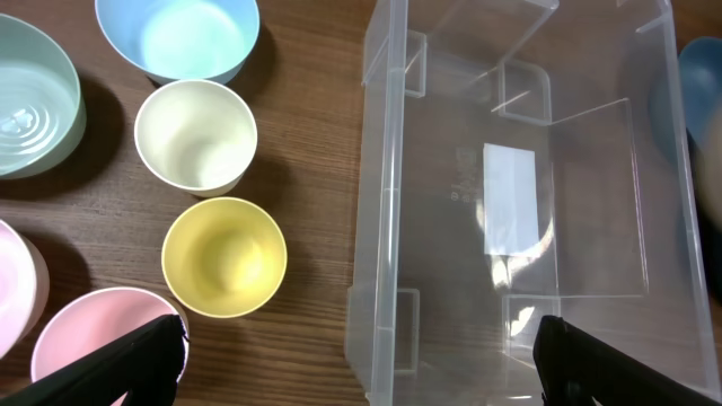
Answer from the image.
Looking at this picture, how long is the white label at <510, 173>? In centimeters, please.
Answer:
12.0 centimeters
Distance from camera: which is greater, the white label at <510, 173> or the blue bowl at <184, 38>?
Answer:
the white label
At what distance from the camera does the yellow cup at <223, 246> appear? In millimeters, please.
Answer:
308 millimeters
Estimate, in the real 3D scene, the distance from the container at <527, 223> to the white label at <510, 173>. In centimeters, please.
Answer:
6.0 centimeters
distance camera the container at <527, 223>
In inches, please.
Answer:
16.0 inches
